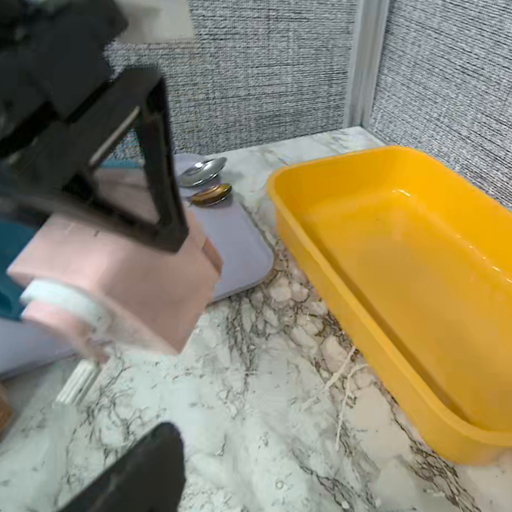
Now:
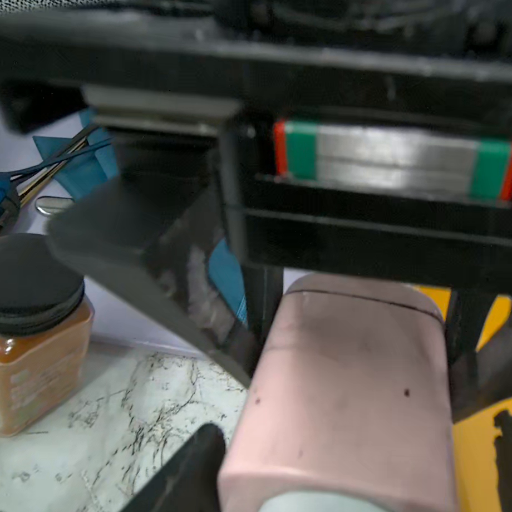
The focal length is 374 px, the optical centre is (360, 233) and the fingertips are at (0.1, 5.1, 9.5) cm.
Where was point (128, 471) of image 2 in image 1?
[92, 435]
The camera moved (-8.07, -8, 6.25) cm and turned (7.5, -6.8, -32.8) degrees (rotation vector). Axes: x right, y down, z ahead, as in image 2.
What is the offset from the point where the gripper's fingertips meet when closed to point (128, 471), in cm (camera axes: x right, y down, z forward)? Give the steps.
Same point in image 1: (92, 435)
Lens distortion: small
Without the rotation = (92, 435) rotated by (-7.5, 6.8, 32.8) degrees = (67, 314)
Parallax in y = 314 - 471 = -157 px
Pixels from centre = 314 - 233 = 81 px
Depth = (focal length * move down - pixels from centre * move ahead) / parallax = (374 * (-8) - 81 * 6.25) / (-157) = (-2992 - 506.25) / (-157) = -3498.25 / (-157) = 22.3 cm
Right of the camera ≈ -13.8 cm
Down from the camera ≈ 13.3 cm
From the fingertips = (right, down, depth) - fingertips = (-13.8, 13.3, 22.3) - (0.1, 5.1, 9.5) = (-13.9, 8.2, 12.8) cm
Would closing now pinch that exact spot? no
